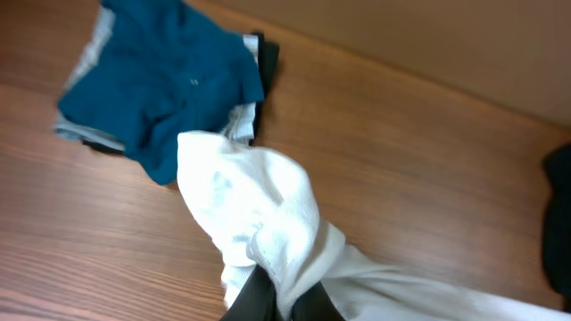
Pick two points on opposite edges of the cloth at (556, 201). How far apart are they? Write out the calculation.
Physical span ≈ 30.7 cm
Edge pixels: (556, 150), (556, 291)
Span in the image = 291 - 150 = 141 px
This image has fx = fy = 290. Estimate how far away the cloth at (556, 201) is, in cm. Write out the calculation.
Depth = focal length × physical span / span in the image = 290 × 30.7 / 141 = 63.1 cm
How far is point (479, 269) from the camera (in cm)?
56.3
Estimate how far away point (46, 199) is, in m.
0.44
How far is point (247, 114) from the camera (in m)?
0.47
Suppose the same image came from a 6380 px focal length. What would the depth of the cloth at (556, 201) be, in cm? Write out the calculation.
Depth = focal length × physical span / span in the image = 6380 × 30.7 / 141 = 1389.1 cm
